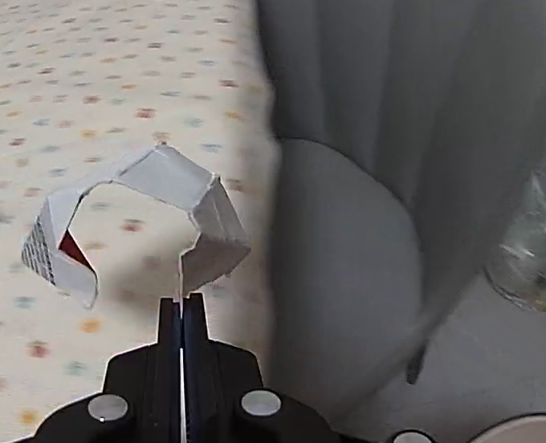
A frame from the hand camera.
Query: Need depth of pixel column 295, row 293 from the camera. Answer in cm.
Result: 53.7 centimetres.
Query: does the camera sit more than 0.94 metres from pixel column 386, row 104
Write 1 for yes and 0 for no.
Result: 0
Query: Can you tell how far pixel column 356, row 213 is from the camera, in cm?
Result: 59.7 centimetres.
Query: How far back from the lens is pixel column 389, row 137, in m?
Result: 0.586 metres.
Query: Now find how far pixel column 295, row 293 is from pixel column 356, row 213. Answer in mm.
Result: 131 millimetres.
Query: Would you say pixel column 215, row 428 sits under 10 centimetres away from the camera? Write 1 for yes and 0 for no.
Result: 1
